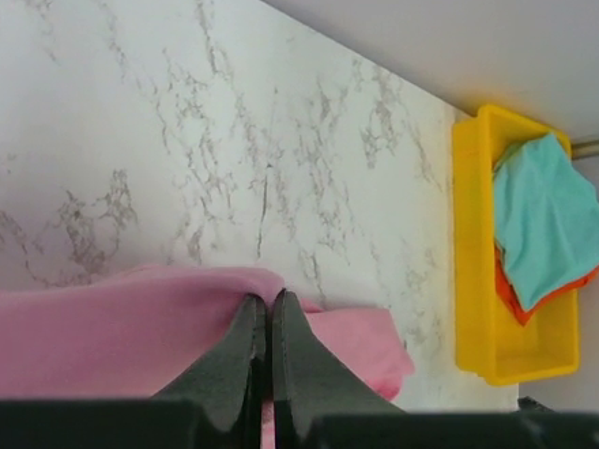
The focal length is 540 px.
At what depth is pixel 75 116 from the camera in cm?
43.2

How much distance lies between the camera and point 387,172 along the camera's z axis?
0.67 meters

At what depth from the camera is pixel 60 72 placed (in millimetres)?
427

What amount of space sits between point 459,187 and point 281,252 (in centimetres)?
31.7

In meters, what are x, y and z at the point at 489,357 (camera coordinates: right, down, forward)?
(0.240, 0.168, 0.681)

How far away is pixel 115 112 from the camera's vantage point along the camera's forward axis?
1.490 feet

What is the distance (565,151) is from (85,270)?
75.3 cm

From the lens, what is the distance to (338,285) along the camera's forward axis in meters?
0.60

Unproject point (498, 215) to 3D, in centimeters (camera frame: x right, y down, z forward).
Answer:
(28.2, -1.2, 76.9)

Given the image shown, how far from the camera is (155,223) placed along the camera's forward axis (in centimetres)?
47.0

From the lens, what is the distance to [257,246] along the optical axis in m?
0.54

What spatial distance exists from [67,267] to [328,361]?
1.237 ft

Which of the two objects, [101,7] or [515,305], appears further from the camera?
[515,305]

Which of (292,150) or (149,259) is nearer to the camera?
(149,259)

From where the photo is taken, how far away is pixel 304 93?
23.46 inches

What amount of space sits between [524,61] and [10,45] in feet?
1.85

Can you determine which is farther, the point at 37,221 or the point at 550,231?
the point at 550,231

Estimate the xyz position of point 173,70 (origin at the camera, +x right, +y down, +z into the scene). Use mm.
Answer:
(-118, -144, 494)

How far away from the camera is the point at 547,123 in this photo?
2.712 feet

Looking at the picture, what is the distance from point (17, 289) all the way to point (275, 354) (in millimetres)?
361

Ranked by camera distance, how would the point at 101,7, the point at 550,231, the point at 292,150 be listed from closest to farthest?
1. the point at 101,7
2. the point at 292,150
3. the point at 550,231

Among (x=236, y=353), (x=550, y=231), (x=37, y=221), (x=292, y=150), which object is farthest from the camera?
(x=550, y=231)

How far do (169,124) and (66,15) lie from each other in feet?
0.40
